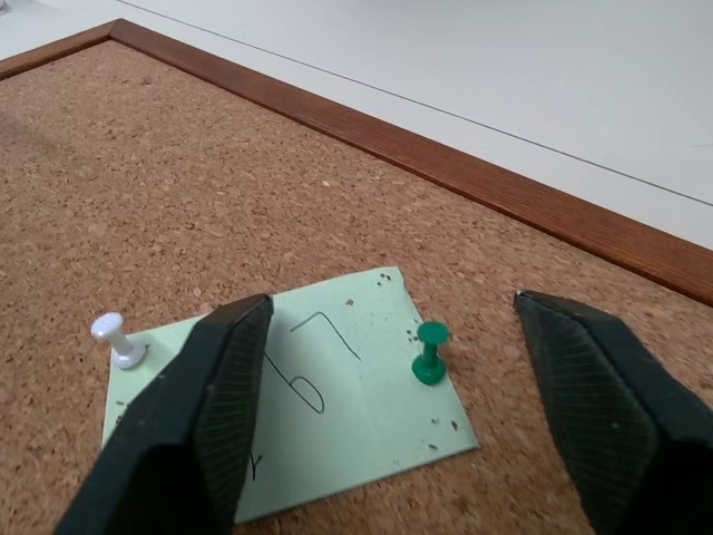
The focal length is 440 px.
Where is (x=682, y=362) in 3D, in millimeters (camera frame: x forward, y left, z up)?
(97, -74, -22)

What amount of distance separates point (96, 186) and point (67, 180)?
0.014 metres

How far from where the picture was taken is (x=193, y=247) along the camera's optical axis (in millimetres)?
129

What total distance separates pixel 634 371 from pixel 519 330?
4.0 cm

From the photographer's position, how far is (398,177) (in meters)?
0.146

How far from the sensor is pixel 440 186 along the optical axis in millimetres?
141

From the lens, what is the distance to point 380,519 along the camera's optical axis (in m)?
0.080

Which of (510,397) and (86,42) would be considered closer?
(510,397)

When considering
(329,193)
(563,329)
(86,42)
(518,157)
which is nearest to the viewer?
(563,329)

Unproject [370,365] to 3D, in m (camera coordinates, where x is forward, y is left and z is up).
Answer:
(0.100, -0.005, -0.022)

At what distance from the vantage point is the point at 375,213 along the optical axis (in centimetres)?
13.4

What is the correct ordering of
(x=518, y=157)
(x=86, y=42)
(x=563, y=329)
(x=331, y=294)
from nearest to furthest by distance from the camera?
(x=563, y=329), (x=331, y=294), (x=518, y=157), (x=86, y=42)

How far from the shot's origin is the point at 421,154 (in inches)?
5.92

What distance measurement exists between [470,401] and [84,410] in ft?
0.280

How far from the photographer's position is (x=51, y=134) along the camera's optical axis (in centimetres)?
17.6

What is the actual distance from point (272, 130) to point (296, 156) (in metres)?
0.021

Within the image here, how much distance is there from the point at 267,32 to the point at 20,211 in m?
0.178

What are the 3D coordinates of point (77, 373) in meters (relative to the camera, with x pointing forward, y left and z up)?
(0.103, 0.065, -0.026)

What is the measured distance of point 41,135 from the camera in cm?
17.6

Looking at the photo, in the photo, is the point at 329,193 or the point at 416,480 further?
the point at 329,193

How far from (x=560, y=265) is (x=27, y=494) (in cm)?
13.3

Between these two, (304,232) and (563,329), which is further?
(304,232)

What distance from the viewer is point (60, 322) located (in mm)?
113
